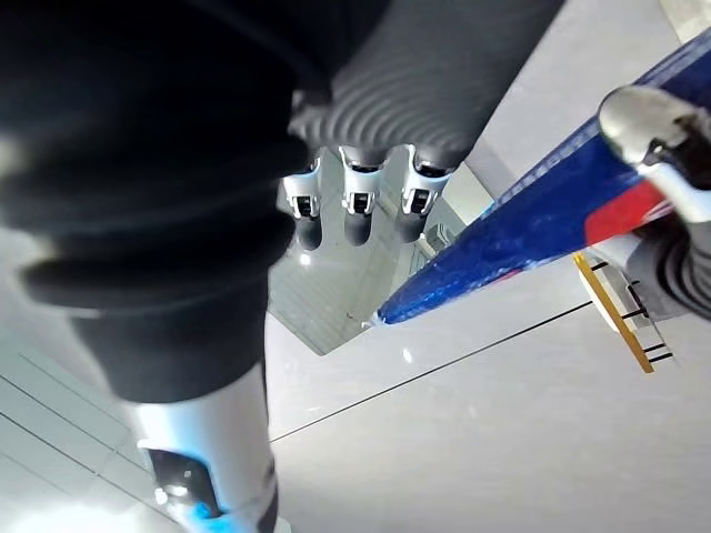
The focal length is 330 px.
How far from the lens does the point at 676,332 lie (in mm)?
687

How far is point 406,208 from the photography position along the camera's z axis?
0.165m

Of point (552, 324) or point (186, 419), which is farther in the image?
point (552, 324)

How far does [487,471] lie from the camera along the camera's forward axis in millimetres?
1127

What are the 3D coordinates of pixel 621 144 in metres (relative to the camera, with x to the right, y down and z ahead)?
(0.104, -0.051, 0.126)

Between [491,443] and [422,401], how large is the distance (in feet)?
0.846

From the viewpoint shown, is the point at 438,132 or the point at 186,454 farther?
the point at 438,132

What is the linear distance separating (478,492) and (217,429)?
1.452 metres

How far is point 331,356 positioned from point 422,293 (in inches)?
36.00

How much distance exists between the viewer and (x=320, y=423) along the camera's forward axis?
1272 millimetres

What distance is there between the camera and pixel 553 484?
1.072 metres

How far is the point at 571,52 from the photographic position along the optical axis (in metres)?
0.482

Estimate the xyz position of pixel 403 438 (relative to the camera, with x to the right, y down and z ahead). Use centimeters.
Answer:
(20.0, 55.2, 116.3)

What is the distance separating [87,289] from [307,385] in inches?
46.59

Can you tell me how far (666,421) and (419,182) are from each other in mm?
1069

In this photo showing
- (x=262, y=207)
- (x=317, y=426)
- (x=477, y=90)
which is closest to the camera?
(x=262, y=207)

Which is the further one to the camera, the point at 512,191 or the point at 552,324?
the point at 552,324

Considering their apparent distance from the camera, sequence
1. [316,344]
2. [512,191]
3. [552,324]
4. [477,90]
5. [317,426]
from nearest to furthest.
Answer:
1. [477,90]
2. [512,191]
3. [552,324]
4. [316,344]
5. [317,426]

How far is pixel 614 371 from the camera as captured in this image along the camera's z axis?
2.556 ft

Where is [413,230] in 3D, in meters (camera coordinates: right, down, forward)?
(0.036, -0.026, 0.178)

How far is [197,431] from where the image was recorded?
2.74 inches

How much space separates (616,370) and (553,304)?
0.236 meters

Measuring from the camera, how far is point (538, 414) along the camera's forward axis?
0.923m
